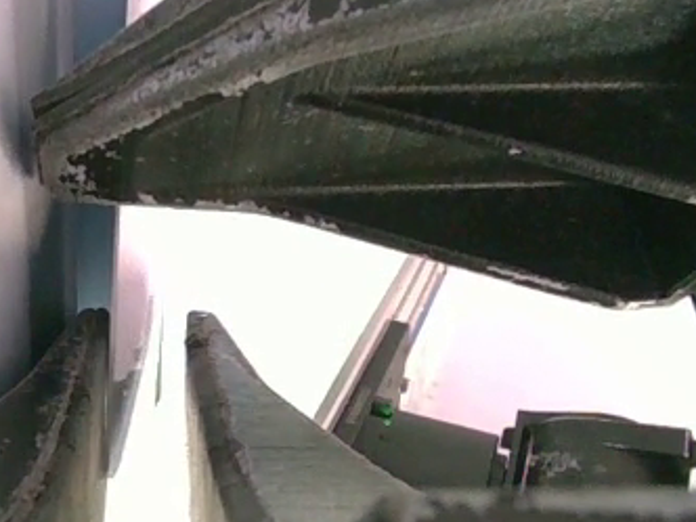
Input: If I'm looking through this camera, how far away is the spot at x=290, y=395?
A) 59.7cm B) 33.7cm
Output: B) 33.7cm
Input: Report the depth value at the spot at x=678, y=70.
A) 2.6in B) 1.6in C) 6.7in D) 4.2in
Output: D) 4.2in
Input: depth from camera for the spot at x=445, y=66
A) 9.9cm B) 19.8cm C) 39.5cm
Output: A) 9.9cm
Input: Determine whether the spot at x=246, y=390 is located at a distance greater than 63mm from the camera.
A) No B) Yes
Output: B) Yes
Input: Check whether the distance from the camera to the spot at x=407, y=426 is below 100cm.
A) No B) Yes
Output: B) Yes
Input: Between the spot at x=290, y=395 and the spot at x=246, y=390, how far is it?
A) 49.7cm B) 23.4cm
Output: B) 23.4cm
